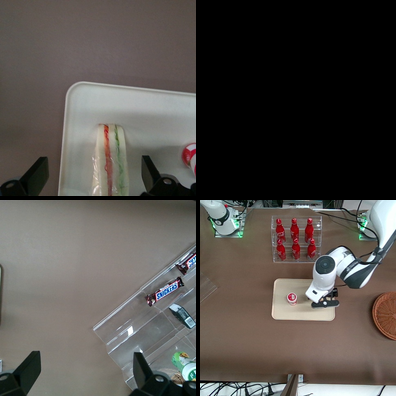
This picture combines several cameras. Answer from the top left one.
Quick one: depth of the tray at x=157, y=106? 0.291 meters.
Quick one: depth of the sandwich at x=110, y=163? 0.257 meters.
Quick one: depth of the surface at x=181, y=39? 0.281 meters.
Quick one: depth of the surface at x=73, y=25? 0.304 meters.
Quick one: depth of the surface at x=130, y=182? 0.307 meters.
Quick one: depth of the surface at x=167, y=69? 0.287 meters.
